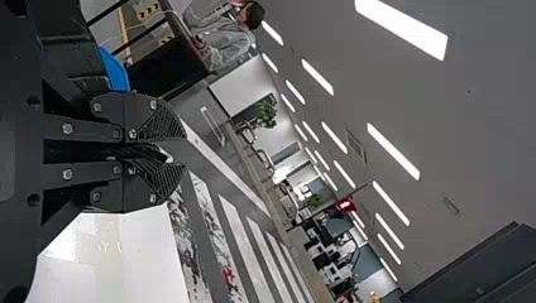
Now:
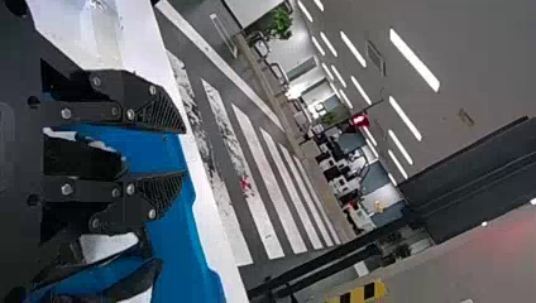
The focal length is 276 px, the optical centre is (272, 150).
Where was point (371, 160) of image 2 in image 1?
[360, 244]
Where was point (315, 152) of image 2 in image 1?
[303, 238]
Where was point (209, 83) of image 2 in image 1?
[196, 176]
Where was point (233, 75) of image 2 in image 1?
[219, 162]
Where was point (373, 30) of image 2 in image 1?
[351, 123]
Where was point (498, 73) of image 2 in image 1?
[473, 166]
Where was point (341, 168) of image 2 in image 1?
[331, 254]
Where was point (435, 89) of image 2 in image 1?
[416, 177]
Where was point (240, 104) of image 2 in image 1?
[227, 193]
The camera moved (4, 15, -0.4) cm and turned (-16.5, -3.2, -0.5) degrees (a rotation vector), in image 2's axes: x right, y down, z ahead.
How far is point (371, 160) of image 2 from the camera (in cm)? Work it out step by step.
Match in image 1: (360, 244)
Lens distortion: small
Without the rotation = (360, 244) rotated by (16.5, 3.2, 0.5) degrees = (372, 163)
Disparity in y = 163 − 160 = 3 px, too small to triangulate
Estimated depth ≈ 941.4 cm
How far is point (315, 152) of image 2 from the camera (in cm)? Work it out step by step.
Match in image 1: (303, 238)
Lens distortion: small
Without the rotation = (303, 238) rotated by (16.5, 3.2, 0.5) degrees = (317, 156)
Disparity in y = 156 − 152 = 4 px, too small to triangulate
Estimated depth ≈ 720.0 cm
